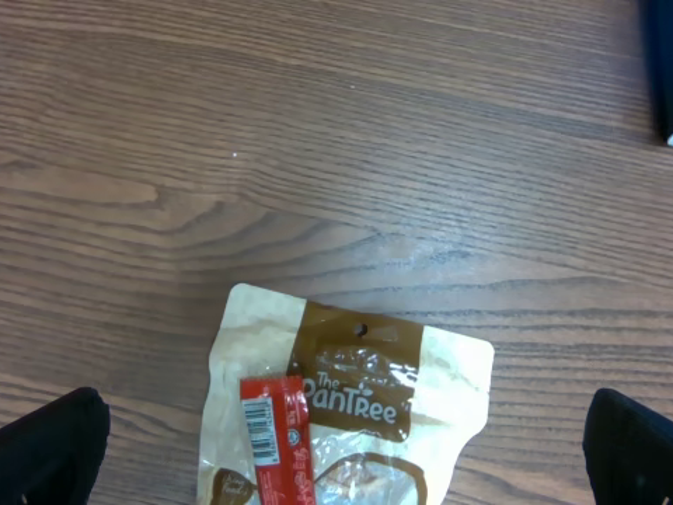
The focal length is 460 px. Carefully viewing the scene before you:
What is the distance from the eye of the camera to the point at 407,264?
269 mm

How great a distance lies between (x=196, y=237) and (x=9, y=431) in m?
0.198

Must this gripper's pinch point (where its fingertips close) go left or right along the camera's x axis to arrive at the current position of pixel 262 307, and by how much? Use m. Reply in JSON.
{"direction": "left", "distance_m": 0.042}

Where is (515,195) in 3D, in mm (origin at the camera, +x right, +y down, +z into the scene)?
(107, -34, 272)

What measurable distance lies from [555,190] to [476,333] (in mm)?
99

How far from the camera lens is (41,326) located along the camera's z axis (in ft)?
0.856

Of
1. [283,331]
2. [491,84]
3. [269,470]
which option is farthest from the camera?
[491,84]

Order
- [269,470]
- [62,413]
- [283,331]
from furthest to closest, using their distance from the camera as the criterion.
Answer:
1. [283,331]
2. [269,470]
3. [62,413]

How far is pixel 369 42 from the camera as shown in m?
0.276

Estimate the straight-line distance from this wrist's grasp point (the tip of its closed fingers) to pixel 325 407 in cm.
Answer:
14.9

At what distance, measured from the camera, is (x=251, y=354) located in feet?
0.815

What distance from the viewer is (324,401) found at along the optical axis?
23.8 centimetres

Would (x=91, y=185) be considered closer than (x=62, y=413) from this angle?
No

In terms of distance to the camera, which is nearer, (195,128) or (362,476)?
(362,476)

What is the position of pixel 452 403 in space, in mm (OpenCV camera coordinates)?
(63, 83, 249)

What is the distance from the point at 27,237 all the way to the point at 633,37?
15.18 inches

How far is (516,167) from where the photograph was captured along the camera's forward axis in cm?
27.3

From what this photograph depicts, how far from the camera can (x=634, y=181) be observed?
275 mm

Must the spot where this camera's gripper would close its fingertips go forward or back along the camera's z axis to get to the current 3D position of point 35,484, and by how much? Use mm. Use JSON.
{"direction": "back", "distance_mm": 20}

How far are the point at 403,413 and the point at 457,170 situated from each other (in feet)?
0.469

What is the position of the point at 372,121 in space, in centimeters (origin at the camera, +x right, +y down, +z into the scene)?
(2.1, -7.8, 27.3)

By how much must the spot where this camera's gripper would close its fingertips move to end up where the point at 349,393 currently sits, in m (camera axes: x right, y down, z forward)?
(0.008, 0.041, 0.146)

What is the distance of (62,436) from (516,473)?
0.844ft

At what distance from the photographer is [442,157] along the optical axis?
27.3 cm

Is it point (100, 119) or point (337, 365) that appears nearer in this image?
point (337, 365)

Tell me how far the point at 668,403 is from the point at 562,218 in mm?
127

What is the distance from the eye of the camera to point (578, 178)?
0.899 ft
